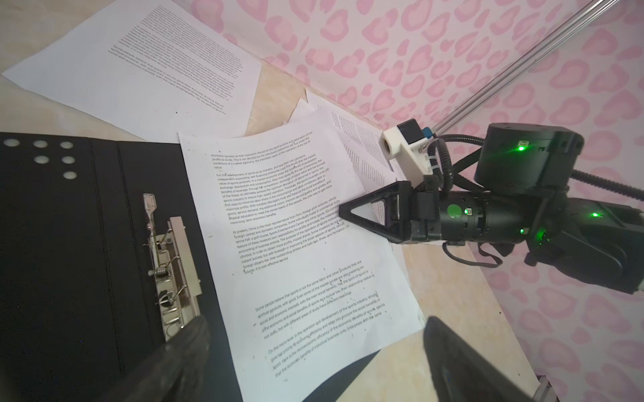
> Project the fingertip-to-sheet at (x=142, y=67) vector onto the approach axis: how long is it?
[A] 10.6 inches
[B] 6.4 inches
A
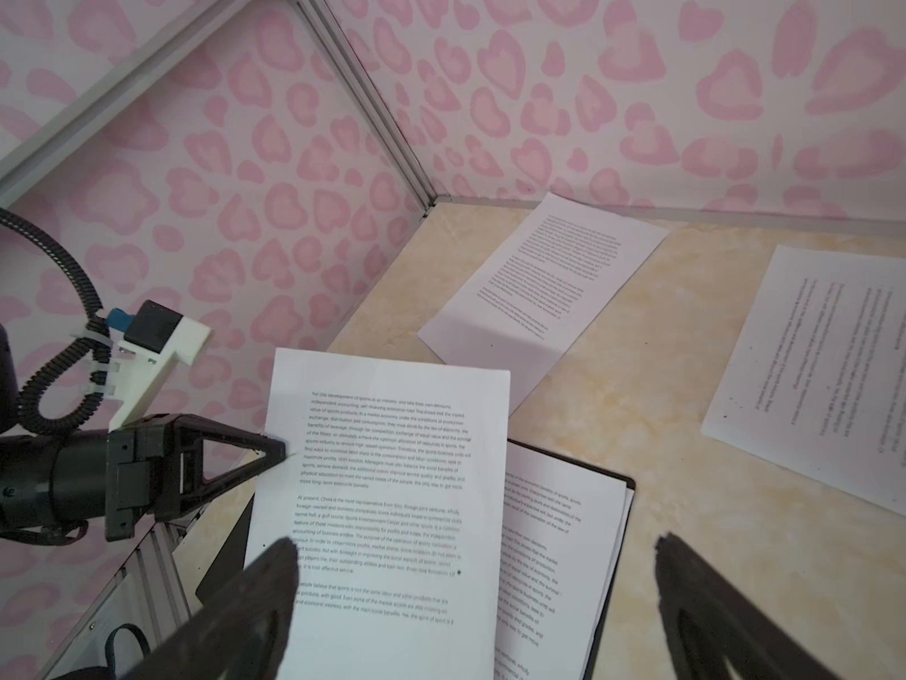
> Project the fingertip-to-sheet at (x=871, y=386) vector onto the approach axis: how long is it?
[A] 15.8 inches
[B] 7.4 inches
B
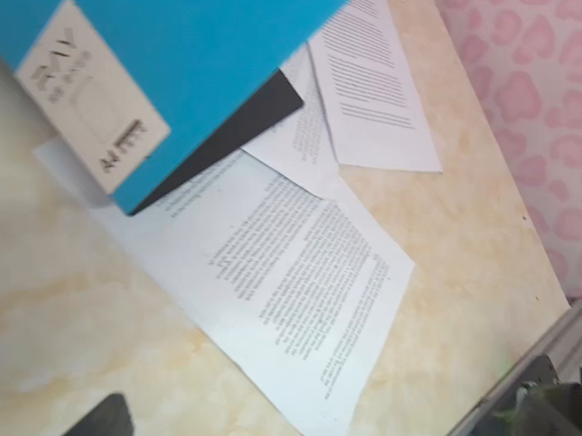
> Project the fingertip-to-white label vector onto the approach axis: how long is it?
[A] 5.8 inches
[B] 3.3 inches
A
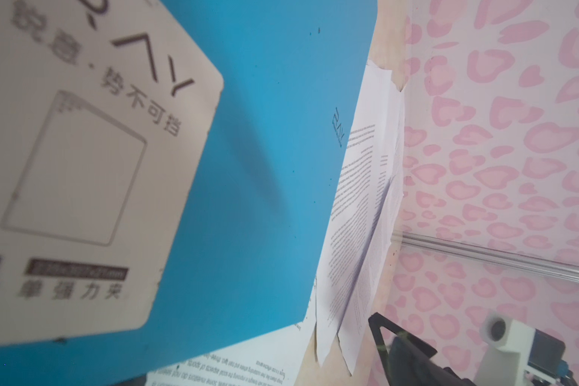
> Project the fingertip-to-sheet at (x=356, y=202) vector onto the approach axis: how long is it?
[A] 4.5 inches
[B] 33.5 inches
[C] 8.8 inches
[D] 17.1 inches
C
